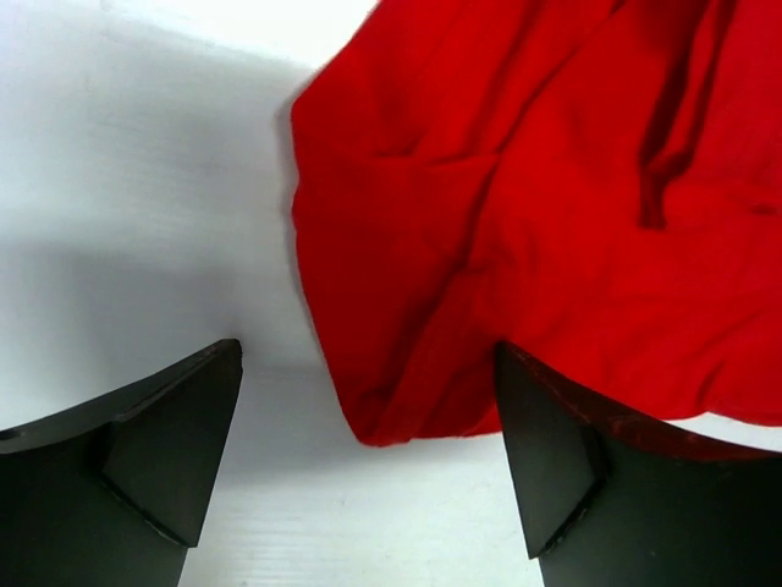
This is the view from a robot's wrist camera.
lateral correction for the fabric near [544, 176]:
Right: 5.4 cm.
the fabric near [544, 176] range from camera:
14.3 cm.
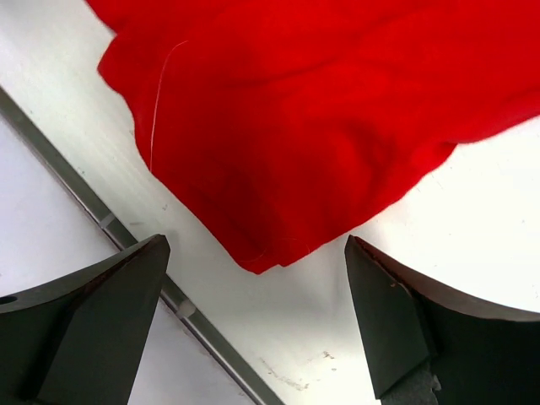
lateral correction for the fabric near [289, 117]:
Right: 1.4 cm.
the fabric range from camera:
14.0 cm.
